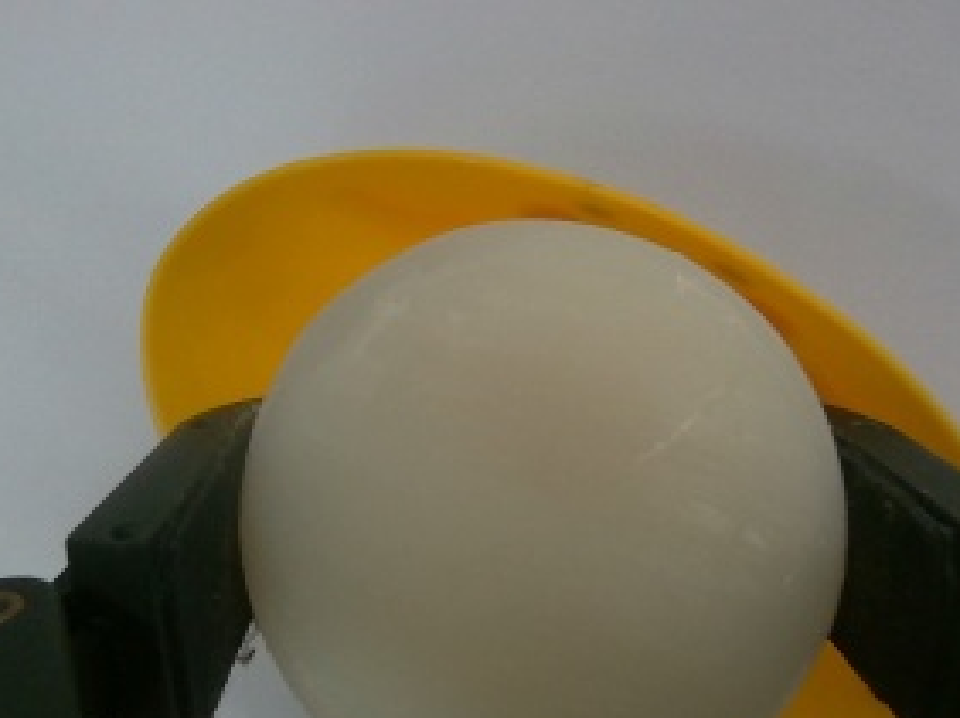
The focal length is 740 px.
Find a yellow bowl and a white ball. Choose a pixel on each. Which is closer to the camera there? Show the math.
Yellow bowl: pixel (297, 229), depth ≈ 10.9 cm
White ball: pixel (542, 535), depth ≈ 7.5 cm
Depths: 7.5 < 10.9
Closer to the camera: white ball
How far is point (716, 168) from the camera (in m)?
0.143
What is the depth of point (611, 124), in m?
0.147
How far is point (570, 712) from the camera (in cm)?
7.8
